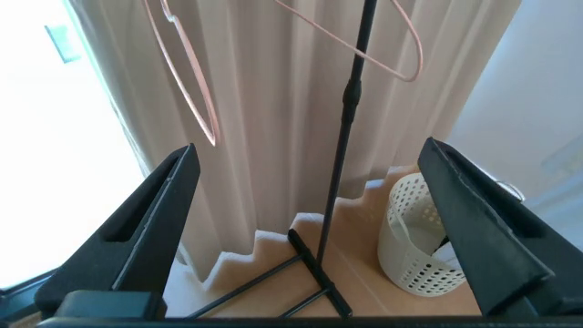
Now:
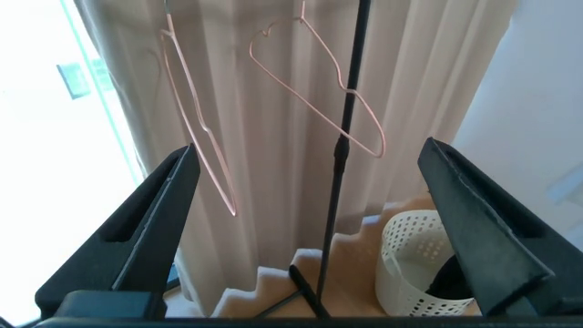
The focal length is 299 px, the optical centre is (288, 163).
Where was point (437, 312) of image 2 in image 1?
[444, 277]
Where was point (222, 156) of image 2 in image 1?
[213, 104]
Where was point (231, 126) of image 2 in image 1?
[223, 68]
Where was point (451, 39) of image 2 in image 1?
out of view
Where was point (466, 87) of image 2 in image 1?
[487, 37]
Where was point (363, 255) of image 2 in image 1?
[365, 220]
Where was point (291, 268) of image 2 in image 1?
[290, 232]
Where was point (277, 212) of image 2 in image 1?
[276, 173]
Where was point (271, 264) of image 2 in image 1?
[269, 228]
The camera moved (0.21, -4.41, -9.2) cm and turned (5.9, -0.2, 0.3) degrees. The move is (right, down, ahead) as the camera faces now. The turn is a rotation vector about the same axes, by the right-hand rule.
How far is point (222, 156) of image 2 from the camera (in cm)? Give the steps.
Same point in image 1: (213, 104)
Lens distortion: small
With the camera's turn undone = (213, 104) rotated by (-5.9, 0.2, -0.3) degrees = (215, 136)
Parallax in y = 136 - 156 = -20 px
Pixels from centre = 136 - 163 = -27 px
Depth = (focal length * move down - pixels from centre * move ahead) / parallax = (299 * (-4.41) - (-27) * (-9.2)) / (-20) = (-1318.59 - 248.4) / (-20) = -1566.99 / (-20) = 78.3 cm
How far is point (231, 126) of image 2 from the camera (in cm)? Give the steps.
Same point in image 1: (223, 68)
Lens distortion: small
With the camera's turn undone = (223, 68) rotated by (-5.9, 0.2, -0.3) degrees = (225, 101)
Parallax in y = 101 - 126 = -25 px
Pixels from centre = 101 - 163 = -62 px
Depth = (focal length * move down - pixels from centre * move ahead) / parallax = (299 * (-4.41) - (-62) * (-9.2)) / (-25) = (-1318.59 - 570.4) / (-25) = -1888.99 / (-25) = 75.6 cm
